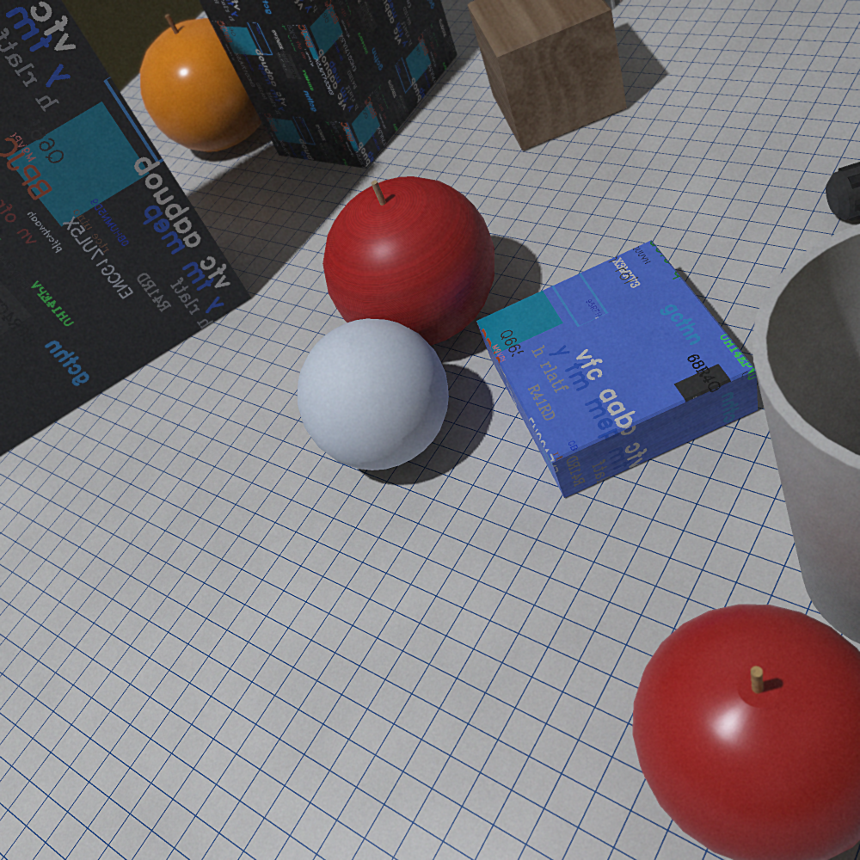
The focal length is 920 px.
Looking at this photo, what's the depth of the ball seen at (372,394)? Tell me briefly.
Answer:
Roughly 31.8 centimeters.
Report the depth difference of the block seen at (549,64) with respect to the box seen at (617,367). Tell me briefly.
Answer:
About 9.5 centimeters.
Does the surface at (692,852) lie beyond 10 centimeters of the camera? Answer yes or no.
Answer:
yes
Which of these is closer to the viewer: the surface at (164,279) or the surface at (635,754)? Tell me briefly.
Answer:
The surface at (635,754), I think.
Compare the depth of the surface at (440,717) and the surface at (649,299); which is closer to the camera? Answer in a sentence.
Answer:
The surface at (440,717) is closer to the camera.
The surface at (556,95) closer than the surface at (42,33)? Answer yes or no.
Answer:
no
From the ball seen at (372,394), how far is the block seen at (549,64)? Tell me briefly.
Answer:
About 20.0 centimeters apart.
